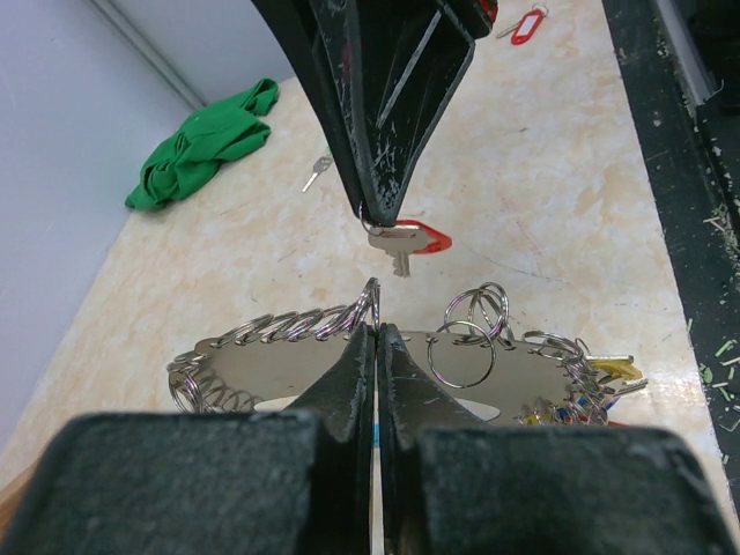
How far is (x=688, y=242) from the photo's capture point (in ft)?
0.990

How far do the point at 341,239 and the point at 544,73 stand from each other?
256mm

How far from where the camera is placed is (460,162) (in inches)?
16.74

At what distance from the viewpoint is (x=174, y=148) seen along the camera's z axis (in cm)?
65.1

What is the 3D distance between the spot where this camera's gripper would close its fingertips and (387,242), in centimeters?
4.8

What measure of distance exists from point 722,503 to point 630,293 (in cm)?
12.2

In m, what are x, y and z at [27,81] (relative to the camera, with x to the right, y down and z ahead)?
(-0.483, -0.272, 0.619)

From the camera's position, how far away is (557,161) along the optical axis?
0.371 meters

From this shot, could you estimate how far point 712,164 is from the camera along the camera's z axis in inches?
12.61

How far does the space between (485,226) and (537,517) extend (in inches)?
13.96

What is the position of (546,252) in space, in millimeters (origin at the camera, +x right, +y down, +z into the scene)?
(125, -19, 330)

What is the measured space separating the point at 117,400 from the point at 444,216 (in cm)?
39.2

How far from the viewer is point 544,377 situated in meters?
0.166

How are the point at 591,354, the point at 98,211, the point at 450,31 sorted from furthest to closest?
the point at 98,211, the point at 591,354, the point at 450,31

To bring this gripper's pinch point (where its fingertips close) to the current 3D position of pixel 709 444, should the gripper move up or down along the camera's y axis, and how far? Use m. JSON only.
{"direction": "down", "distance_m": 0.065}

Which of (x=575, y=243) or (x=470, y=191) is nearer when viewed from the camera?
(x=575, y=243)

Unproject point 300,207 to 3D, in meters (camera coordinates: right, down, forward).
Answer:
(-0.085, -0.079, 0.508)

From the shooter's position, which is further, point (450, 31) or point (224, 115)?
point (224, 115)

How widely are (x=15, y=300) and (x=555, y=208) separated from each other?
64.6 cm

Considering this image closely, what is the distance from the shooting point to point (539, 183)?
1.208 feet

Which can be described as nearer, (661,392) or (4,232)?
(661,392)

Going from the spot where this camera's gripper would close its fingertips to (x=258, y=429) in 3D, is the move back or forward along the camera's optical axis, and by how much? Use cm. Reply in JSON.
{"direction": "back", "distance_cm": 11.5}

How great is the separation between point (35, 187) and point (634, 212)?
0.716m

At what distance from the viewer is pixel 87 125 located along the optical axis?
0.685 meters

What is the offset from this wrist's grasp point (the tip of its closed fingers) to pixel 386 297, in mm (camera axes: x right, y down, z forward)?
(8, -3, 229)

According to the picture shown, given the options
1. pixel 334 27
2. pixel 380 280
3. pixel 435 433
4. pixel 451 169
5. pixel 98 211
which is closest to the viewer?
pixel 435 433

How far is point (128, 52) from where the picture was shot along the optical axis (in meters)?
0.763
